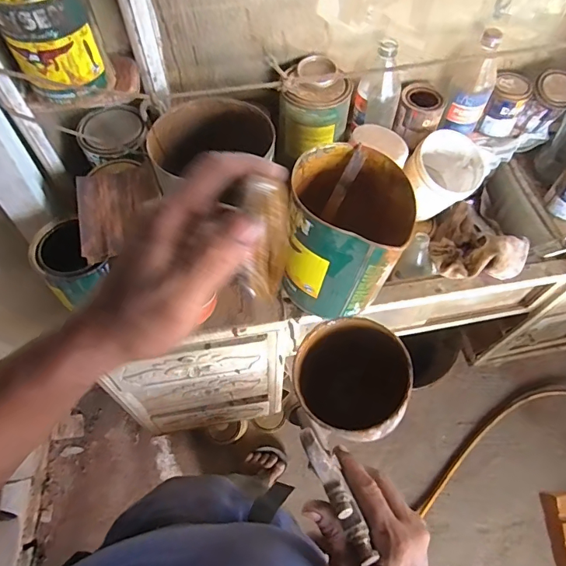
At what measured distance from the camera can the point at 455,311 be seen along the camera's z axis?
80.8 centimetres

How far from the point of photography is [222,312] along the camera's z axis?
0.67 meters

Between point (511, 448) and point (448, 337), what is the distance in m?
0.49

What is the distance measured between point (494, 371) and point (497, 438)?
0.20 m

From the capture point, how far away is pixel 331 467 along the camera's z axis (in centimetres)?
35.0

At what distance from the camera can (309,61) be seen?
63.2cm

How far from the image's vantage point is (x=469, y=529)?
128.1cm

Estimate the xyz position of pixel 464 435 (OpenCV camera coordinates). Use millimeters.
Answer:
(560, 471, 1348)

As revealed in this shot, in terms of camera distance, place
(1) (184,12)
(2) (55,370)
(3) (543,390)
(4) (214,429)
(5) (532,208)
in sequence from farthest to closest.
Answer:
(3) (543,390)
(4) (214,429)
(5) (532,208)
(1) (184,12)
(2) (55,370)

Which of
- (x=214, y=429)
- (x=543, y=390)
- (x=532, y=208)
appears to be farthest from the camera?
(x=543, y=390)

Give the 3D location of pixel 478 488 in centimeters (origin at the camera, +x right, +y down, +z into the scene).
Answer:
(58.2, 61.3, 130.1)

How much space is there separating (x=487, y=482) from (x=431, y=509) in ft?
0.62

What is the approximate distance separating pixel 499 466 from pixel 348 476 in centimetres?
117.0

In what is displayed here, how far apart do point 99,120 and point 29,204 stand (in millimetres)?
162

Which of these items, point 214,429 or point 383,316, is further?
point 214,429

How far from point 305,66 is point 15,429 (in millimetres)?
575

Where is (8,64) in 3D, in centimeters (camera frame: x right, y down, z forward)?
(-32.2, -25.6, 51.3)

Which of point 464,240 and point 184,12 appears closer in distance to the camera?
point 184,12

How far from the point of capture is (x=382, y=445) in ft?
4.30

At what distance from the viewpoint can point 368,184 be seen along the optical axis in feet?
2.00

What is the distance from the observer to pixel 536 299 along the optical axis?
2.752 feet

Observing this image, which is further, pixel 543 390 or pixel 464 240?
pixel 543 390

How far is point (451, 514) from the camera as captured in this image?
1.29 metres
